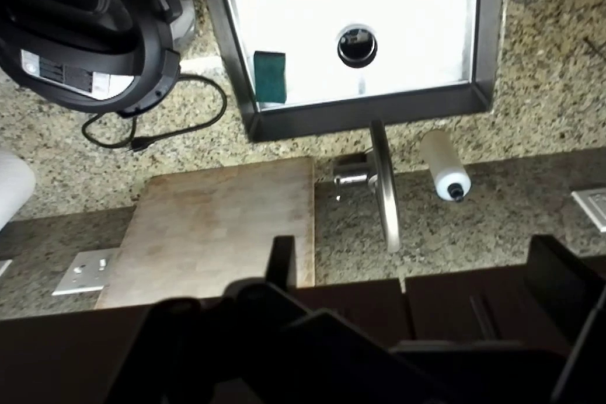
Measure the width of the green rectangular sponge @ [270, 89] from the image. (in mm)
70 mm
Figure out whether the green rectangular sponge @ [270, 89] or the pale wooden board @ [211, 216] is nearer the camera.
the pale wooden board
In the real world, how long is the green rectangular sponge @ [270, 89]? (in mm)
112 mm
